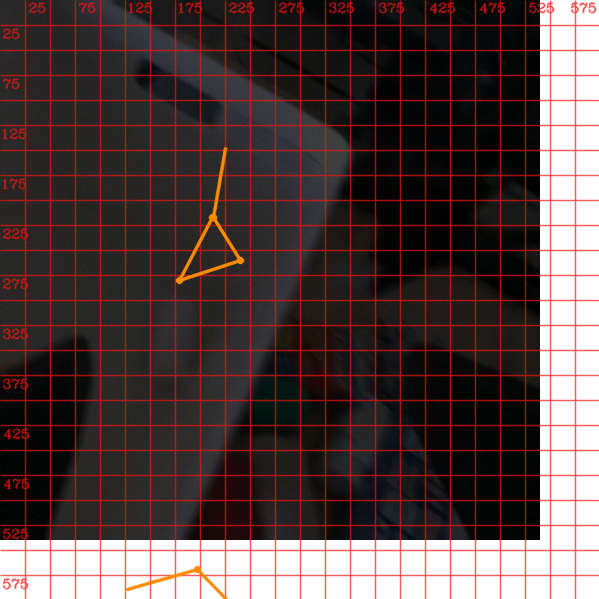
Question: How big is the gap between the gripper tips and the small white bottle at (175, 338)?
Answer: The gap from the gripper tips to the small white bottle at (175, 338) is around 33.4 centimeters.

